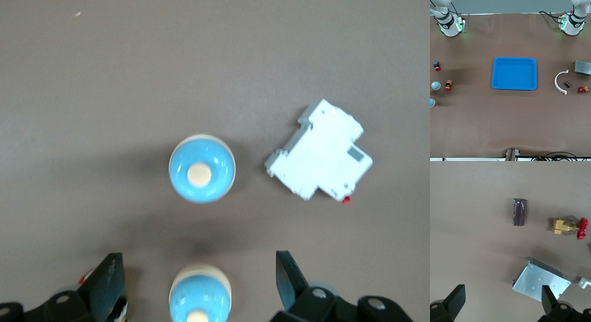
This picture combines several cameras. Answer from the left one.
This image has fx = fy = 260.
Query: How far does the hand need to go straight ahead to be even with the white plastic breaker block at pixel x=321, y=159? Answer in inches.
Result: 2.3 in
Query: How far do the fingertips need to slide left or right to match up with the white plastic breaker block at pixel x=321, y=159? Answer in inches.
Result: 3.9 in right
